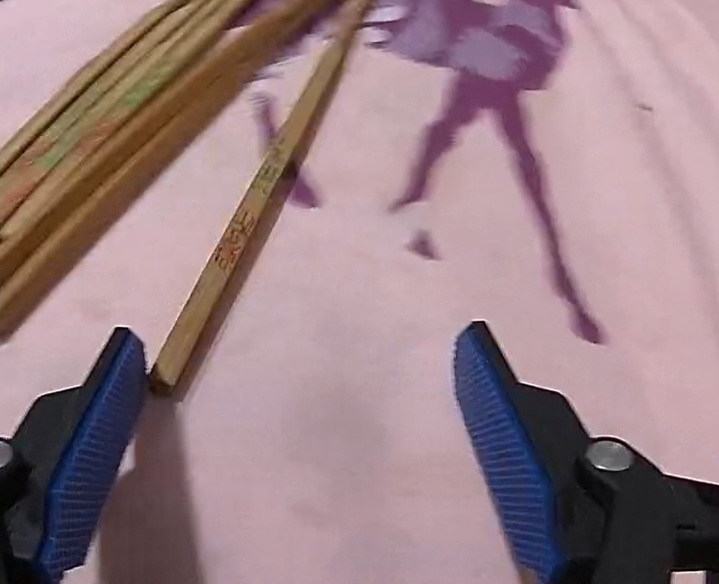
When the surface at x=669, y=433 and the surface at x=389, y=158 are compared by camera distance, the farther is the surface at x=389, y=158.
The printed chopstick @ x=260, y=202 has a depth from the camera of 157 millimeters.
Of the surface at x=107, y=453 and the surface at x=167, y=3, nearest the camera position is the surface at x=107, y=453.
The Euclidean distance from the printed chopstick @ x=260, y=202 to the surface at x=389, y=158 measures 42 millimeters.
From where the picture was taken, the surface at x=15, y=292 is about 128 millimeters away.
